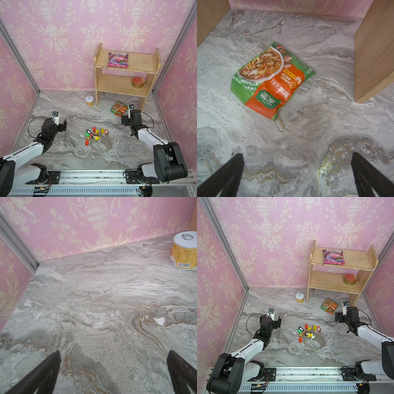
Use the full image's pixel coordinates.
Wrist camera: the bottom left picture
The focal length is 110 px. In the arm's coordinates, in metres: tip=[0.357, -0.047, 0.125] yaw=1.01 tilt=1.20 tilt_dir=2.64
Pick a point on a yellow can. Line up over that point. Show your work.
Yellow can: pixel (189, 251)
Spot straight below the gripper: (123, 377)
Gap right in the image ≈ 0.176 m
Gap up in the image ≈ 0.213 m
Image right, in the arm's axes = (cos(yaw), sin(yaw)) = (cos(1.01), sin(1.01)) = (0.532, 0.847)
Image up, in the arm's axes = (-sin(yaw), cos(yaw)) = (-0.847, 0.532)
Move = gap right × image right + gap up × image up = 0.176 × (0.532, 0.847) + 0.213 × (-0.847, 0.532) = (-0.087, 0.262) m
Target = tip + move = (0.357, -0.047) + (-0.087, 0.262) = (0.270, 0.215) m
Length of the move = √((-0.087)² + 0.262²) = 0.276 m
Lined up before the move (within 0.02 m)? 0.276 ≥ 0.02, so no
